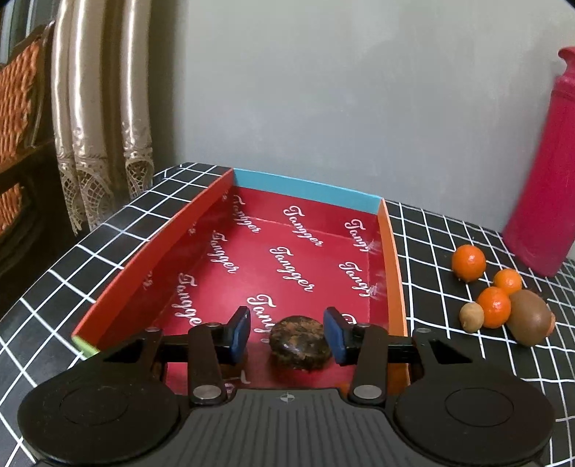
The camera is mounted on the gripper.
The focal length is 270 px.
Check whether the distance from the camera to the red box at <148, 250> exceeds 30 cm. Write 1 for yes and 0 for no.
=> 0
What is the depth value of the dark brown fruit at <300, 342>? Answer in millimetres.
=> 153 mm
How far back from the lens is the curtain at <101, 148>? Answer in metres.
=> 0.401 m
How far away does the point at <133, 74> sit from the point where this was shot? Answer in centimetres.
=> 36.9 cm
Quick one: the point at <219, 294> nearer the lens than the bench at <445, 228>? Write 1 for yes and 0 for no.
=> 1
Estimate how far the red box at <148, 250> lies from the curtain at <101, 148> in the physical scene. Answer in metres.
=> 0.380 m
